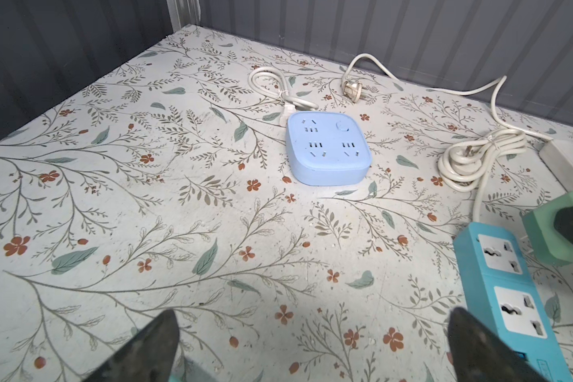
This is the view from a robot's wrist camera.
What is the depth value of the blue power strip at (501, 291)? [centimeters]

23.4 centimeters.

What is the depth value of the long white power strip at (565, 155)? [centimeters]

38.3 centimeters.

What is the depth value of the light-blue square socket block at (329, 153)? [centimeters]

31.3 centimeters.

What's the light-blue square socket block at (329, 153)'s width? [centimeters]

10.0 centimeters.

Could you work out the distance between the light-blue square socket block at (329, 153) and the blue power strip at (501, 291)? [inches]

7.9 inches.

